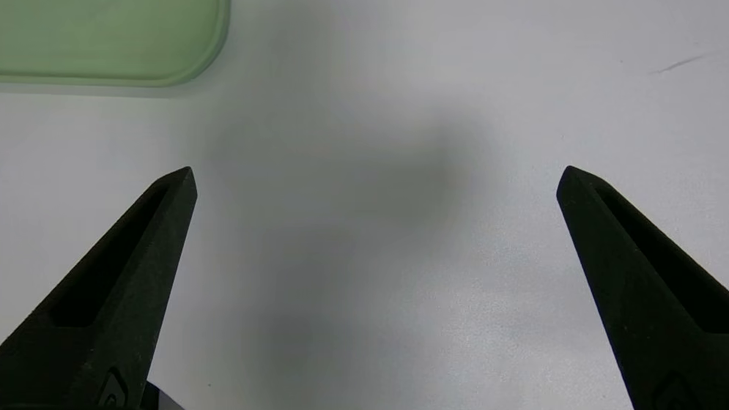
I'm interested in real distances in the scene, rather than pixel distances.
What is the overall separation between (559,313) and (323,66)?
0.506 feet

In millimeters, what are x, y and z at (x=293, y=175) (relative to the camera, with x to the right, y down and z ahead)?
(-34, -14, 224)

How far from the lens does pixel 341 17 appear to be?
0.219 metres

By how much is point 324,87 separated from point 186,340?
141 millimetres

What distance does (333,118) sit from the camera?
22.1 centimetres

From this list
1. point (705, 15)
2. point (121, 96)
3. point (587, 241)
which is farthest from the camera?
point (121, 96)

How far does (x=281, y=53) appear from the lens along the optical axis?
22.2 cm

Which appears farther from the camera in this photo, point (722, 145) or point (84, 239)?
point (84, 239)

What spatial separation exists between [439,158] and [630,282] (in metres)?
0.134

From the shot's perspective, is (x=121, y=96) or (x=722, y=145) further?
(x=121, y=96)

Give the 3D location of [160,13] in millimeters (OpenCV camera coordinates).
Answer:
(-99, -93, 224)

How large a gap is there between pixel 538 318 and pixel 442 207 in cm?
6.5

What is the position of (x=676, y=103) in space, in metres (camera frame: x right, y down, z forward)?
(0.132, -0.043, 0.209)

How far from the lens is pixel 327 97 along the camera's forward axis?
221 mm

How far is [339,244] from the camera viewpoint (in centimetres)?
22.3

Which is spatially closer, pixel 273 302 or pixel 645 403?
pixel 645 403

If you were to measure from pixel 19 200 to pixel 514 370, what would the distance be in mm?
260

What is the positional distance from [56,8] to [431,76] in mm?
190

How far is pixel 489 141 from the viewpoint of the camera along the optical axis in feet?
0.708

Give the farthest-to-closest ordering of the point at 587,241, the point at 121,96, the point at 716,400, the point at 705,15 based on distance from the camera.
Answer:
the point at 121,96 > the point at 705,15 > the point at 587,241 > the point at 716,400

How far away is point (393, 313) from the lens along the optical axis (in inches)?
8.74

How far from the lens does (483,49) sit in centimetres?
21.5

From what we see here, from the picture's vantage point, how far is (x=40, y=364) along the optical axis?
0.063 m
